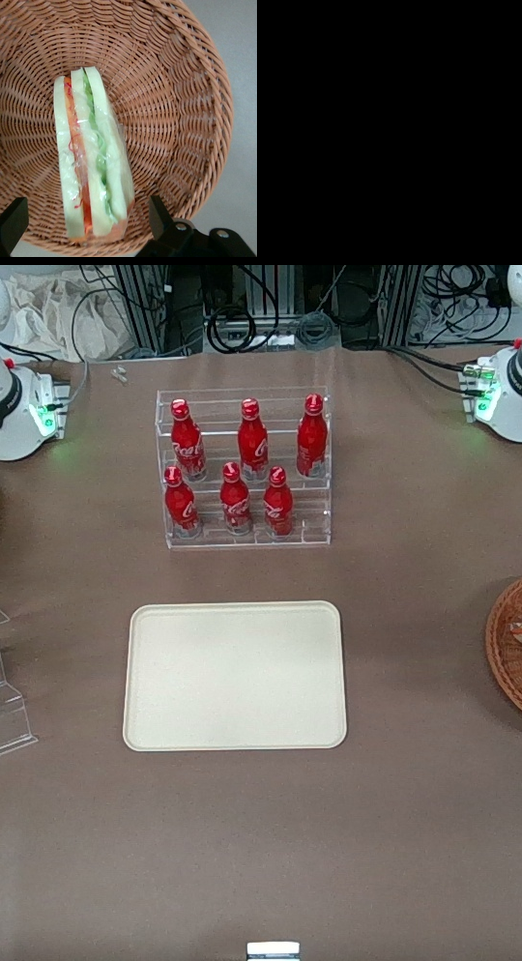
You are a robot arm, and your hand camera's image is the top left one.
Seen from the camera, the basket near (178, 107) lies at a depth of 23.1 cm.
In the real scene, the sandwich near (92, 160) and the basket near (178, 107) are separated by 12.2 cm, point to point.
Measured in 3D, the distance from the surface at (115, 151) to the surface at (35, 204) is 16.1 cm.
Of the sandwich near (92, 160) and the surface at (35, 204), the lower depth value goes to the sandwich near (92, 160).
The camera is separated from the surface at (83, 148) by 15.7 cm.
